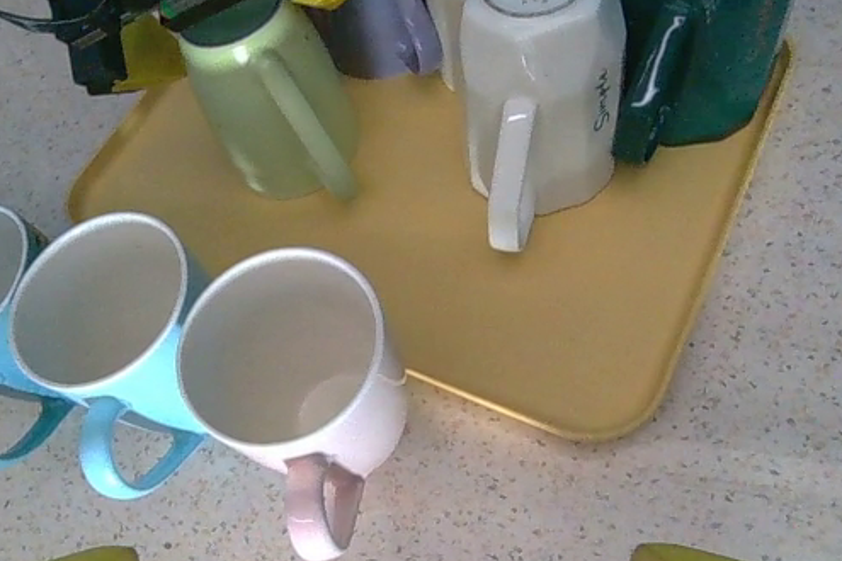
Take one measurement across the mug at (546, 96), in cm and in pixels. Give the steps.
Real size ~ 7.0 cm
Edge pixels: (465, 96), (618, 96)
Size in pixels = 618 - 465 = 153 px
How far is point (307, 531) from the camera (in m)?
0.228
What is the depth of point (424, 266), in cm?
36.1
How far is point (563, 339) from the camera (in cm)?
32.4
